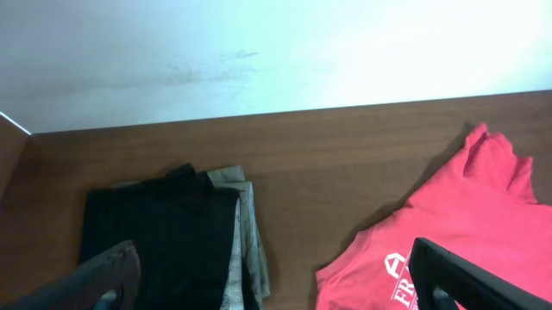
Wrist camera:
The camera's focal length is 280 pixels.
1. Tell me how far into the scene the surface at (532, 201) sits, measured from the camera. In cm, please.
53 centimetres
2. Given the surface at (215, 269) and the surface at (465, 47), return the one farther from the camera.
the surface at (465, 47)
3. Using depth, how far is the surface at (167, 71) from the surface at (356, 106)? In cm, please.
41 centimetres
